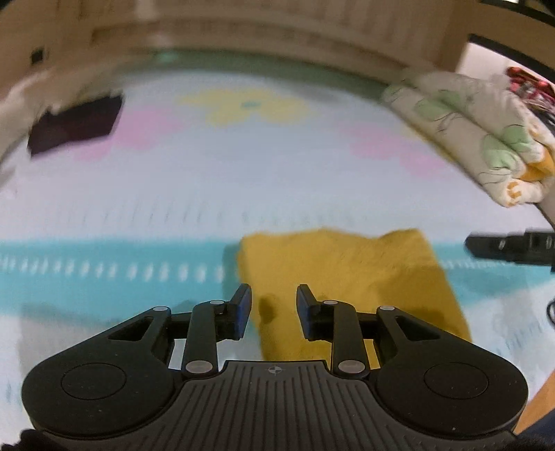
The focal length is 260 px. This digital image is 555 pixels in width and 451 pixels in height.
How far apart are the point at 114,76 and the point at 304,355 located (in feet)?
2.765

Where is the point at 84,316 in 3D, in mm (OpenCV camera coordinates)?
(-160, 59, 162)

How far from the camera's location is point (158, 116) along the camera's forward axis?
399 mm

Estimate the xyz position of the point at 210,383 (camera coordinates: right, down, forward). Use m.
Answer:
(-0.018, 0.035, 0.057)

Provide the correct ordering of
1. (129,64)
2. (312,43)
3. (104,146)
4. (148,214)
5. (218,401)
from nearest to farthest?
1. (218,401)
2. (148,214)
3. (104,146)
4. (129,64)
5. (312,43)

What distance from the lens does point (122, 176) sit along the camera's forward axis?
276 mm

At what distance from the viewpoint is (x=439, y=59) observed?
0.846 meters

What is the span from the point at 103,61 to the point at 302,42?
721mm

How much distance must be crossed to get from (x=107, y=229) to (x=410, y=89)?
35.70 inches

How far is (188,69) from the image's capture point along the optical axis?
0.620 metres

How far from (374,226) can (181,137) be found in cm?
31.0

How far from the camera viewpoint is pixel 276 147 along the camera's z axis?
394 mm

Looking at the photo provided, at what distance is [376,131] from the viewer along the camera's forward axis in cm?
54.5

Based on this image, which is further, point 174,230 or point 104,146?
point 104,146

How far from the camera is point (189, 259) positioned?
0.746ft

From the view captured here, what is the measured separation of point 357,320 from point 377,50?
1184 millimetres

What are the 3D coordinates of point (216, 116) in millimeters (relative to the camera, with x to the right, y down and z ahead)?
(-118, -236, 432)

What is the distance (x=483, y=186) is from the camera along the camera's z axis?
1.618 ft

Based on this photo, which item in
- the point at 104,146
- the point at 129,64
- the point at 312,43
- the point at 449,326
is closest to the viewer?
the point at 449,326

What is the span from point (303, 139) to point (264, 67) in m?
0.541

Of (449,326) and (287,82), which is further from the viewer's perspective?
(287,82)

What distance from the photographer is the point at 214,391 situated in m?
0.055
